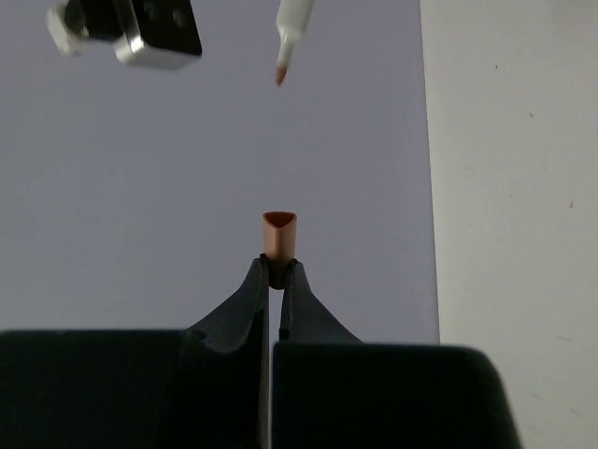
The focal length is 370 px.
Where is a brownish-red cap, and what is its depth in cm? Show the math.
Pixel: (278, 224)
Edges: (263, 250), (294, 250)
Apparent size = 294 - 263 = 31 px
Physical size ≈ 1.2 cm
Depth = focal length · physical size / apparent size = 370 · 1.2 / 31 = 14.3 cm
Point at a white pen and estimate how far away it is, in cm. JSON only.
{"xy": [293, 16], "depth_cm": 13.0}
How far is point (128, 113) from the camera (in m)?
0.665
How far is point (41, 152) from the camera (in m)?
0.655
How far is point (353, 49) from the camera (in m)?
0.703
